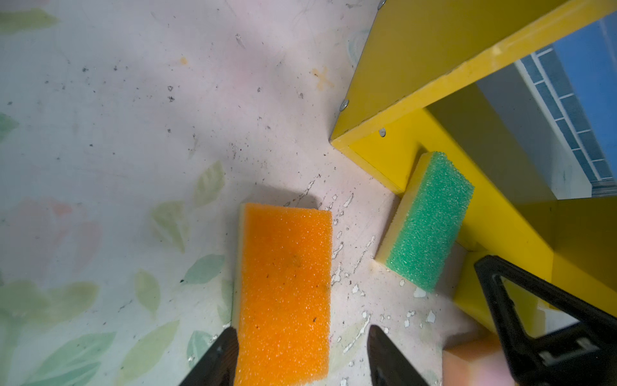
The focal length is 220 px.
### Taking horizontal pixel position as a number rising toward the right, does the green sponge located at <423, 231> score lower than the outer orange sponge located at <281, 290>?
no

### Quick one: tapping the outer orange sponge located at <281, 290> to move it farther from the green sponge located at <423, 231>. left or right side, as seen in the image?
right

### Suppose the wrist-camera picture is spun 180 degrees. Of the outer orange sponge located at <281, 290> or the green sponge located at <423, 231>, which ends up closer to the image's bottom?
the green sponge

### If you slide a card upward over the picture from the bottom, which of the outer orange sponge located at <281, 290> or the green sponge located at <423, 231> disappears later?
the green sponge

